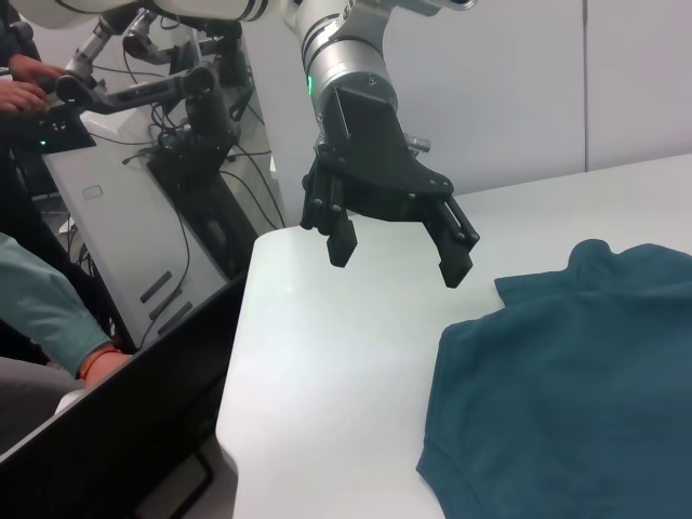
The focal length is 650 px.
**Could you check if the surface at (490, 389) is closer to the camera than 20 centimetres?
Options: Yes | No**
No

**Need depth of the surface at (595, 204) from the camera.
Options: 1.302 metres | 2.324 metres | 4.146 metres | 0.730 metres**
0.730 metres

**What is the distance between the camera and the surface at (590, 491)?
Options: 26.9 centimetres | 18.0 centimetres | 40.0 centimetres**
40.0 centimetres

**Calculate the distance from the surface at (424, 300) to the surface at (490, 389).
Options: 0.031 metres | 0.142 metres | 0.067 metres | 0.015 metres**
0.142 metres

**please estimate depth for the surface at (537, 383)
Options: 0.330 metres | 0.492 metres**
0.492 metres

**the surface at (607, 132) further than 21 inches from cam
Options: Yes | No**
Yes

